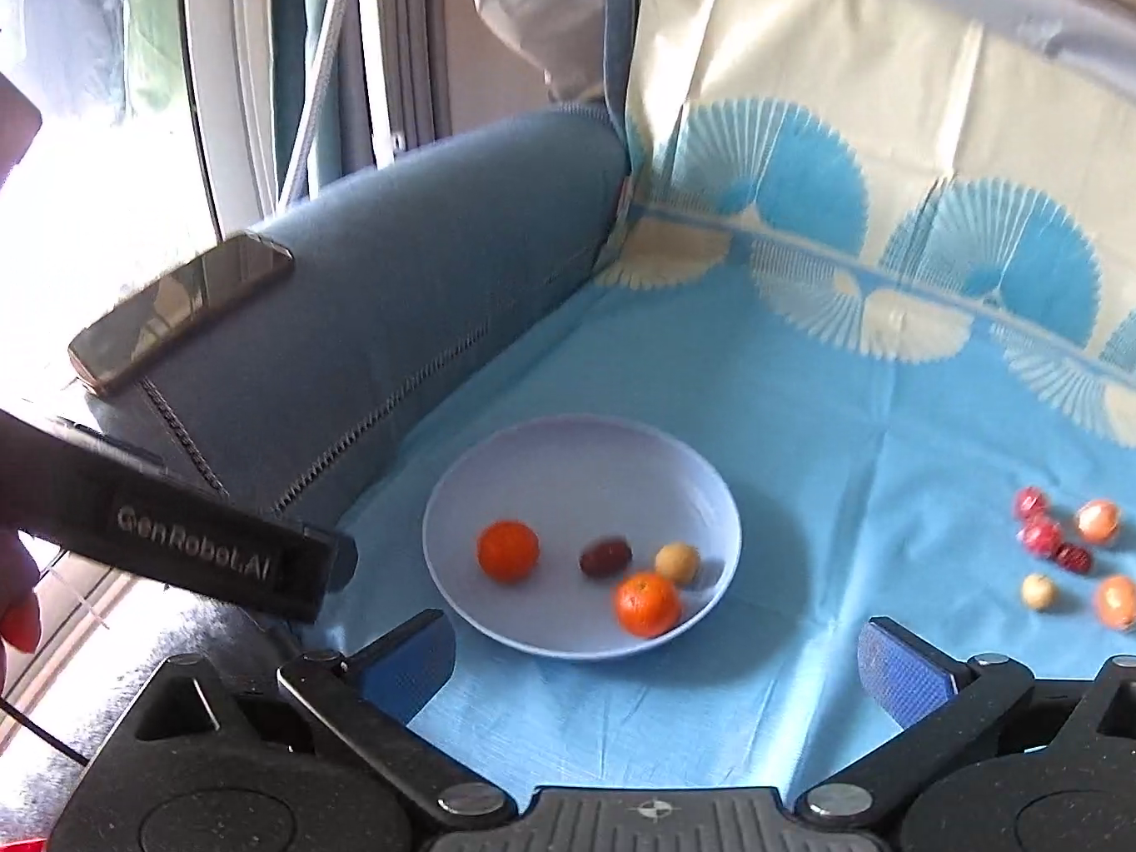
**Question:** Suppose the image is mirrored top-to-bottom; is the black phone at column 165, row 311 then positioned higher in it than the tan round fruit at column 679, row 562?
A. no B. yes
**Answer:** A

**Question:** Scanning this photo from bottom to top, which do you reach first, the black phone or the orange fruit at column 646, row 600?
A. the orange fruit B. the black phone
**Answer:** A

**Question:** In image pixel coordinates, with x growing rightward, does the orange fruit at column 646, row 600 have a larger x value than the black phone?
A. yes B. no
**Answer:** A

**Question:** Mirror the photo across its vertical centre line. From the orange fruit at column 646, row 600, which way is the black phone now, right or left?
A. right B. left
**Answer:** A

